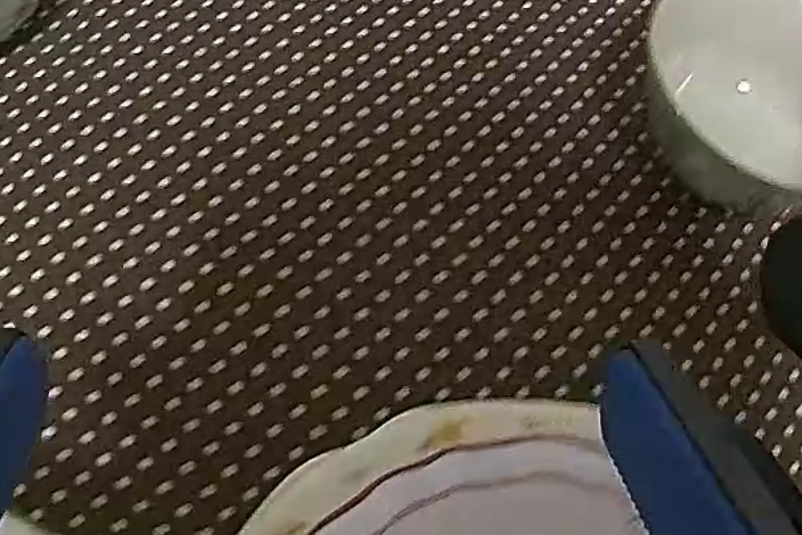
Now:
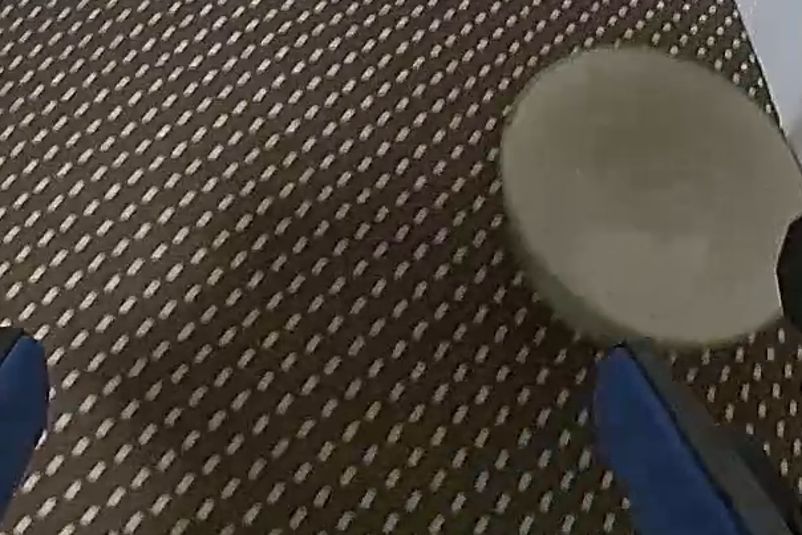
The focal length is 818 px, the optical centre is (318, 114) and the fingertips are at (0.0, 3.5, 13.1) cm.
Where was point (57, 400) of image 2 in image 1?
[259, 304]
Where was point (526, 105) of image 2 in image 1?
[653, 22]
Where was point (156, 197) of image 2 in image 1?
[317, 126]
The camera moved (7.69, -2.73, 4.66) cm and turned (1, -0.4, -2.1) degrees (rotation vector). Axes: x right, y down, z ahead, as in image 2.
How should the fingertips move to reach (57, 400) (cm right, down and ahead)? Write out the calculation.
Same point in image 1: (259, 304)
Lens distortion: too large to triangulate
Estimated depth: about 27.5 cm
Right of the camera: about -9.5 cm
Down from the camera: about 10.4 cm
Offset = (right, down, depth) - fingertips = (-9.5, 10.4, 27.5) - (0.0, 3.5, 13.1) = (-9.5, 6.9, 14.4) cm
Between the fingers? no
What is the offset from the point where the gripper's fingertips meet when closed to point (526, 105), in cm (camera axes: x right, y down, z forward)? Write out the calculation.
Same point in image 1: (653, 22)
Lens distortion: too large to triangulate
Estimated depth: about 28.4 cm
Right of the camera: about 7.4 cm
Down from the camera: about -0.3 cm
Offset = (right, down, depth) - fingertips = (7.4, -0.3, 28.4) - (0.0, 3.5, 13.1) = (7.4, -3.8, 15.3) cm
Between the fingers? no
